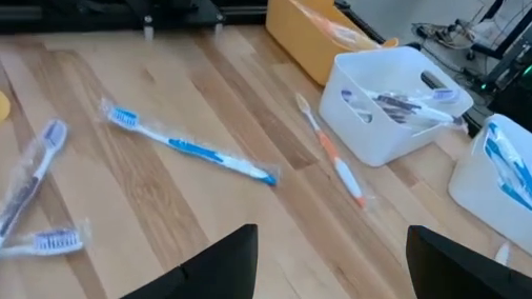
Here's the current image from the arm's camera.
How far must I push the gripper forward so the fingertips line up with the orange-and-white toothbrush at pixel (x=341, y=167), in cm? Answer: 30.2 cm forward.
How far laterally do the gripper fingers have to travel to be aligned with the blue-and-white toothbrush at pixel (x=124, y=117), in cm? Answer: That's 18.9 cm to the left.
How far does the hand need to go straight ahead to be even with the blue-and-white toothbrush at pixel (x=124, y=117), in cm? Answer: 24.9 cm ahead.
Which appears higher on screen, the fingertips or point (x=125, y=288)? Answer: In the picture, the fingertips appear higher than point (x=125, y=288).
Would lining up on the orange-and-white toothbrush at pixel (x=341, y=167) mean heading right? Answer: Yep.
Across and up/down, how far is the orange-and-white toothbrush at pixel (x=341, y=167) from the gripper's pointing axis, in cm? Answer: Go 3.8 cm to the right and 7.7 cm down.
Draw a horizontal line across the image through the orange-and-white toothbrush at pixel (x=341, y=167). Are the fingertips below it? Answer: Yep.
